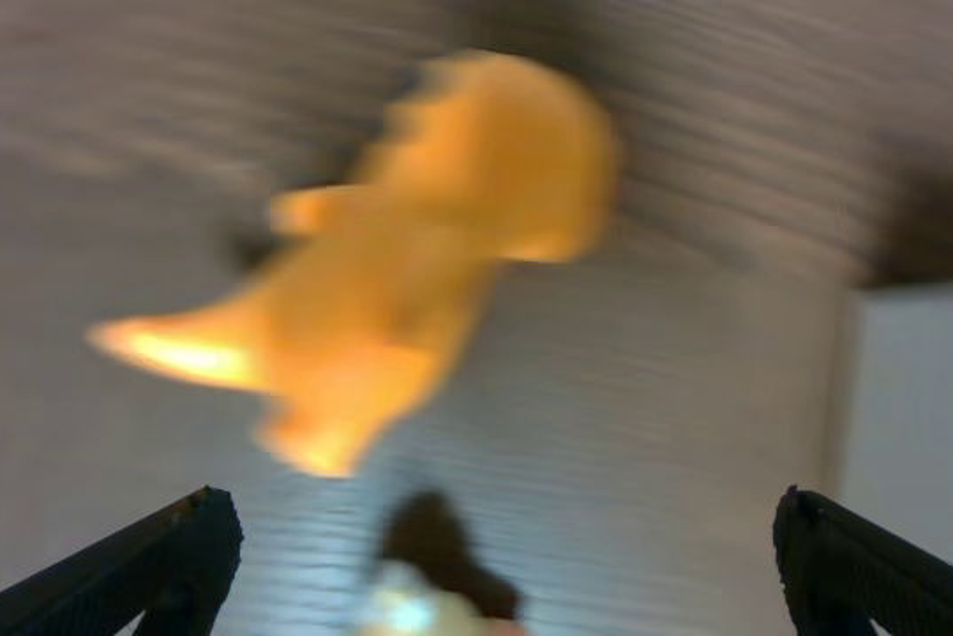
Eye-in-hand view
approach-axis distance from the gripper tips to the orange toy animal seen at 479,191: 3.4 in.
